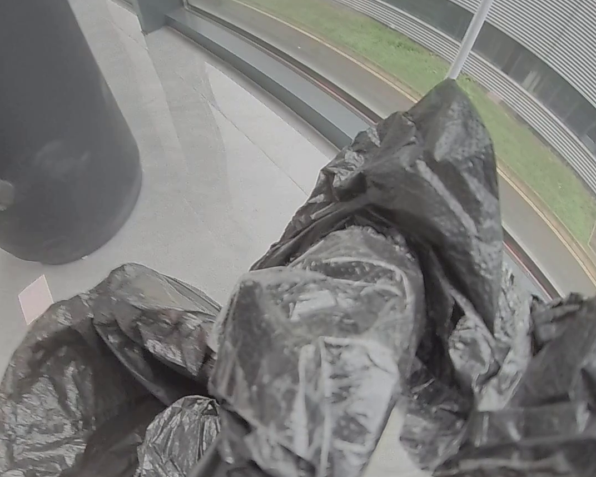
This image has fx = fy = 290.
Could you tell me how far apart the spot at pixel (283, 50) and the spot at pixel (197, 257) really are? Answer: 49.1 cm
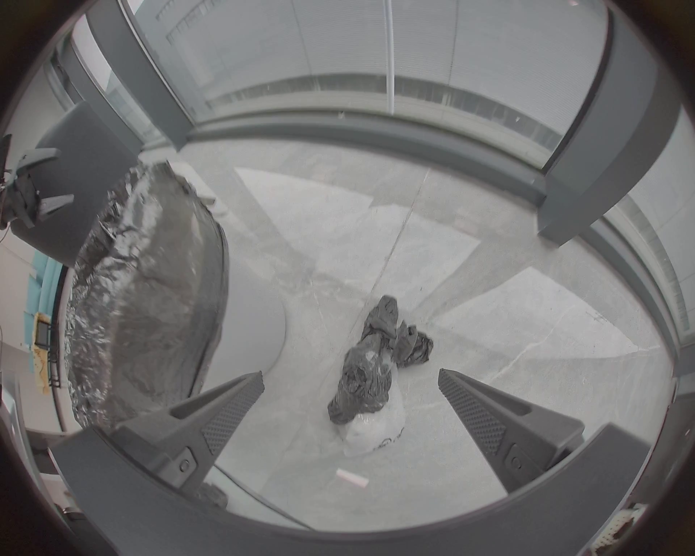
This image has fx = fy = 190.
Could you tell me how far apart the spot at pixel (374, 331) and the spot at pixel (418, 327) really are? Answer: 7.5 cm
